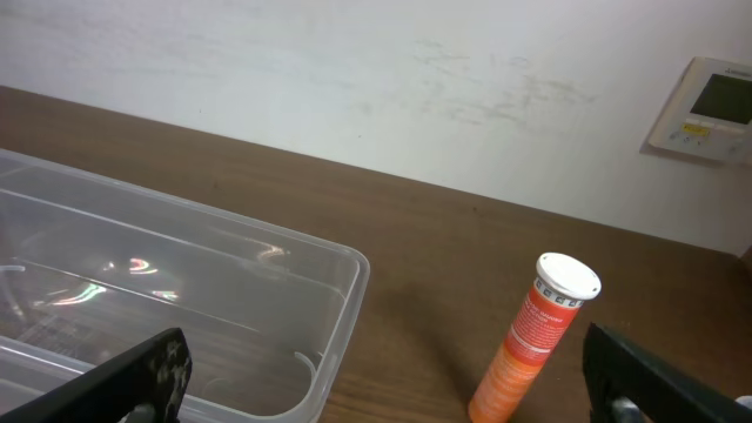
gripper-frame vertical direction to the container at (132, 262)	down
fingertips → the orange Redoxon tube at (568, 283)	15 cm
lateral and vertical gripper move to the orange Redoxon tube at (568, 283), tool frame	right: 10 cm, down: 5 cm
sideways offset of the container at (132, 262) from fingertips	left: 19 cm
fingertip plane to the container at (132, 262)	18 cm
